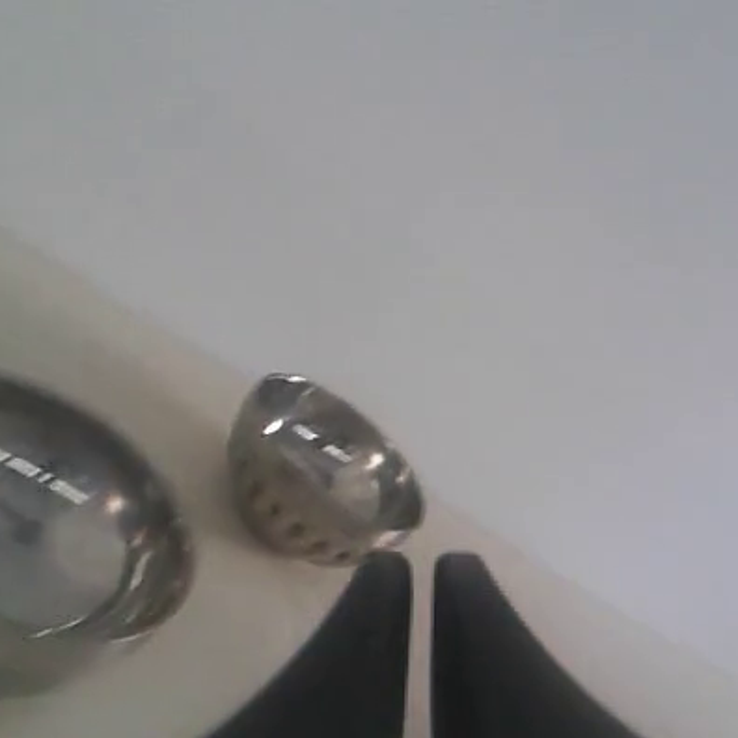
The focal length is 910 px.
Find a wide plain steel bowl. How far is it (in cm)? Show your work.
Position in the image: (19, 545)
Edge pixels: (18, 381), (18, 690)
Span in the image = 690 - 381 = 309 px
True span ≈ 12.9 cm
Distance = focal length × true span / span in the image = 910 × 12.9 / 309 = 38.0 cm
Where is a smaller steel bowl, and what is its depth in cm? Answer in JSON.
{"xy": [325, 492], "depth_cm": 51.8}
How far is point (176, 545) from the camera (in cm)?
39.6
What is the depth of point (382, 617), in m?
0.091
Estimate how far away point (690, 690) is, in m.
0.846
